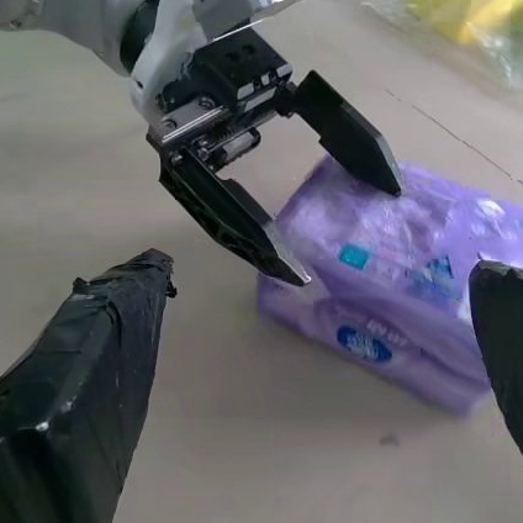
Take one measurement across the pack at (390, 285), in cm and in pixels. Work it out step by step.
True size ≈ 10.0 cm
Edges: (356, 362), (439, 178)
Apparent size = √((439 - 356)² + (362 - 178)²) = 202 px
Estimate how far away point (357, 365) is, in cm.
23.1
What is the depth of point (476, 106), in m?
0.405
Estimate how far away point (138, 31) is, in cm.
22.7
